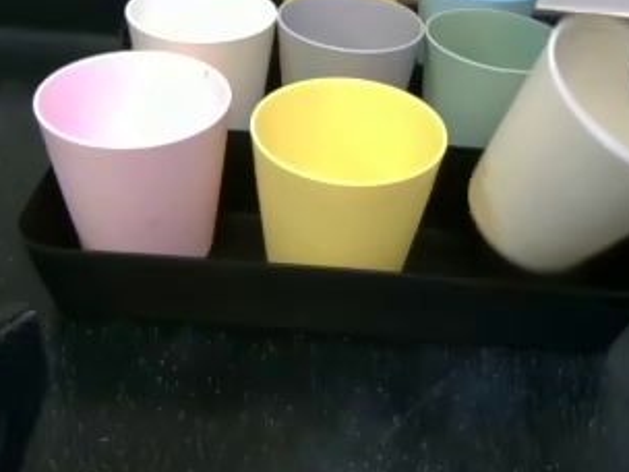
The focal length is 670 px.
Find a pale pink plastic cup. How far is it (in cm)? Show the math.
Location: (129, 108)
Endpoints: (122, 251), (135, 53)
Apparent size = sqrt((135 - 122)**2 + (251 - 53)**2) = 198 px
Physical size ~ 8.5 cm
Distance from the camera = focal length * physical size / apparent size = 670 * 8.5 / 198 = 28.8 cm
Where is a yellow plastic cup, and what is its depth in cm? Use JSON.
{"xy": [350, 139], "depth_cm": 29.6}
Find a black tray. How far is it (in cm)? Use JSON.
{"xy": [460, 297], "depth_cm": 26.3}
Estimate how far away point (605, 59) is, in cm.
26.7
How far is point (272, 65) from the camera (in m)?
0.382
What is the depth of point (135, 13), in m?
0.342
